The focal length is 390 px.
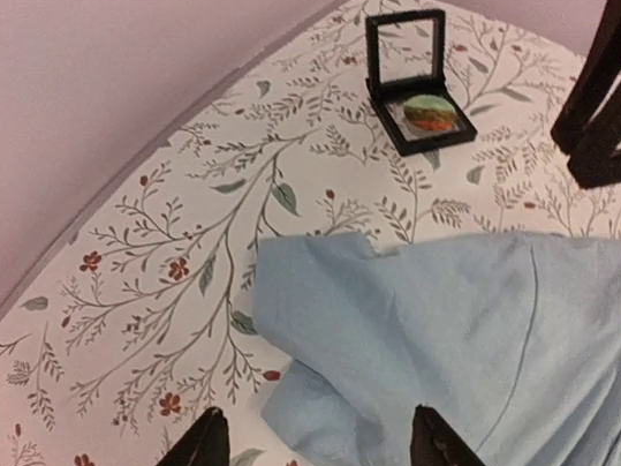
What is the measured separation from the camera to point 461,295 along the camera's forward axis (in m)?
0.23

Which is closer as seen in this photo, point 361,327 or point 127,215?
point 361,327

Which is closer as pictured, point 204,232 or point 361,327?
point 361,327

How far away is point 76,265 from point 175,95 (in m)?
0.18

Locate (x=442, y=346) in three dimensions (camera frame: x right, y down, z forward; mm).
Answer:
(76, 66, 213)

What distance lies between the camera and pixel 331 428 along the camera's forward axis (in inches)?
7.61

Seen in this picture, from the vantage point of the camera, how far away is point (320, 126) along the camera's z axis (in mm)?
317

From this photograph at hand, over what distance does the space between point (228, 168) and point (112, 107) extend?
0.11m

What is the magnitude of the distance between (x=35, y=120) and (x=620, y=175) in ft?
1.10

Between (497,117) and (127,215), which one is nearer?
(127,215)

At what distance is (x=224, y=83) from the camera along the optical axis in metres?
0.36

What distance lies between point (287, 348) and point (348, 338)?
0.115 feet

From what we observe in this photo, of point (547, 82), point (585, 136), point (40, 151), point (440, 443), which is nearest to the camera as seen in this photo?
point (440, 443)

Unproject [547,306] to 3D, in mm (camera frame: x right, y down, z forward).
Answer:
(151, 47, 217)

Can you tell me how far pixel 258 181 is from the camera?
290mm

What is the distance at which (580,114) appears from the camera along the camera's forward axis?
0.12 m

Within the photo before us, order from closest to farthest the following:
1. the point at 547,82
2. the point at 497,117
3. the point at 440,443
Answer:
1. the point at 440,443
2. the point at 497,117
3. the point at 547,82

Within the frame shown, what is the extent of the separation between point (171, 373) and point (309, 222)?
0.13m

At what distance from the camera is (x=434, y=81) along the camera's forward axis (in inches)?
12.51

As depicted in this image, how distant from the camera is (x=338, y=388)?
20.3cm

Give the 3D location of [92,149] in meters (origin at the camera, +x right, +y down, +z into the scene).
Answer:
(-0.180, -0.068, 0.286)

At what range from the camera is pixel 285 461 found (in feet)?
0.61

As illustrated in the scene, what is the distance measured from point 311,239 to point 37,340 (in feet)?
0.70
